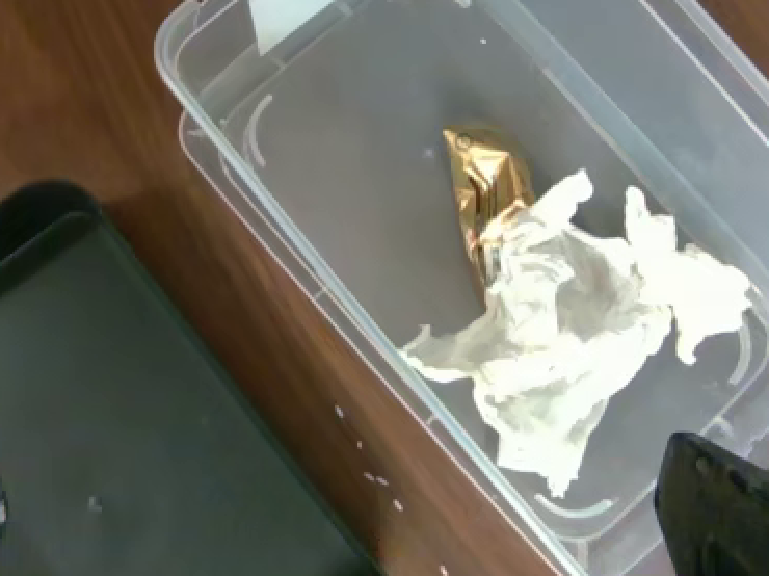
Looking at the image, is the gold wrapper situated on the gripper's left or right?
right
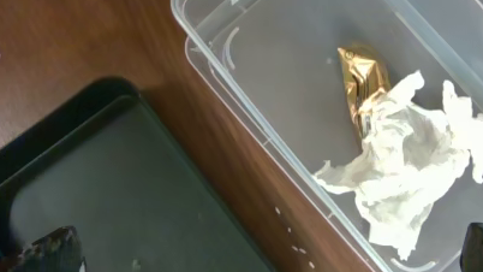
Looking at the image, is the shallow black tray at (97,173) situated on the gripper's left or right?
left
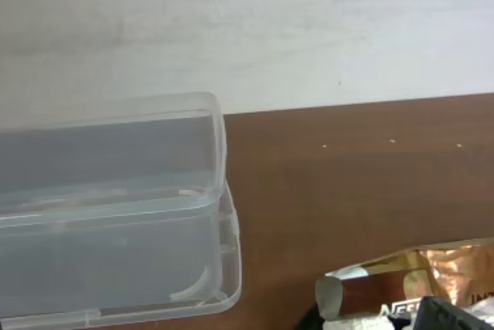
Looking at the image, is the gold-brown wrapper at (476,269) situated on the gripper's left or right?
right
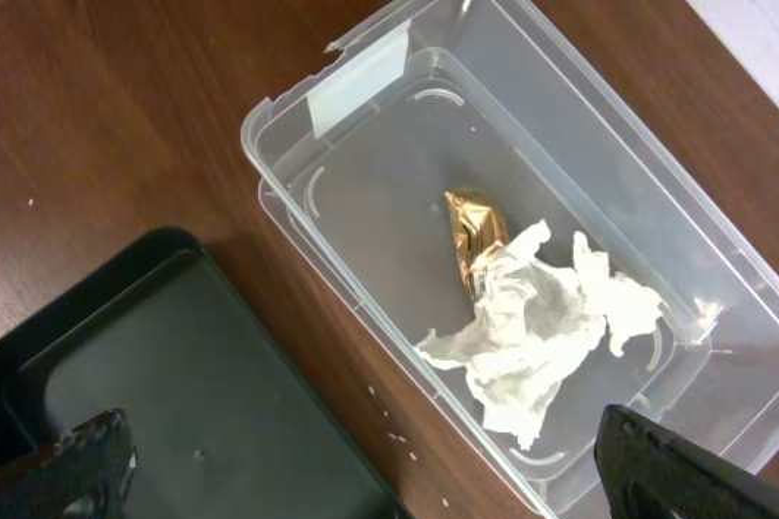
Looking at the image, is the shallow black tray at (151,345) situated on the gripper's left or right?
left
